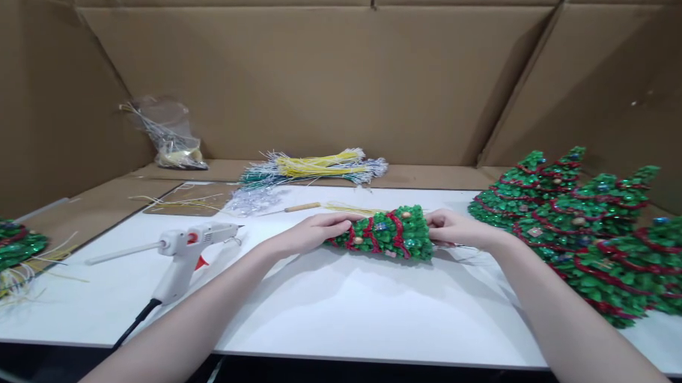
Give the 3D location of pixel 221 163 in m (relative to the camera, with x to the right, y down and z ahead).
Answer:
(-0.344, -0.108, 0.672)

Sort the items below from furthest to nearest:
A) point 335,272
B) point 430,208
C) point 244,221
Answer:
point 430,208
point 244,221
point 335,272

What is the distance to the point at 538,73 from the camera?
20.58 inches

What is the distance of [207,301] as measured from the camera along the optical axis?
8.67 inches

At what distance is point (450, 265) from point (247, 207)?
1.247ft

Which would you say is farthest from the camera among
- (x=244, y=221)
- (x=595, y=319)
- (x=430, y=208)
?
(x=430, y=208)

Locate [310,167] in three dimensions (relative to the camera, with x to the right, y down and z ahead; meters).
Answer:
(-0.075, -0.076, 0.567)

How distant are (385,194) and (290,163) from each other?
0.801ft

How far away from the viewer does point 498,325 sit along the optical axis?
0.256 meters

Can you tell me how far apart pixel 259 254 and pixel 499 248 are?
10.68 inches

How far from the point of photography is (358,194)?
1.744 ft

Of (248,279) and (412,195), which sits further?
(412,195)

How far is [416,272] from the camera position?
325 mm

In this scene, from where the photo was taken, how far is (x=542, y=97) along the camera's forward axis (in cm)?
55.7

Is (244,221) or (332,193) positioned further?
(332,193)

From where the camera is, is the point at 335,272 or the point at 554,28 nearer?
the point at 335,272

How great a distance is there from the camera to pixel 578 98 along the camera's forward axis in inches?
21.98

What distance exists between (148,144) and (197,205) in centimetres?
38.1

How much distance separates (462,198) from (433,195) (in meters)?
0.063

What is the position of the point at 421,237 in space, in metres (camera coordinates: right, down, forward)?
(0.099, 0.076, 0.290)

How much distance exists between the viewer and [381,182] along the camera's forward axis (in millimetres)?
578

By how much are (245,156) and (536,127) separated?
0.781 m

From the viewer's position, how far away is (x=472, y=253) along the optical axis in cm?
35.9
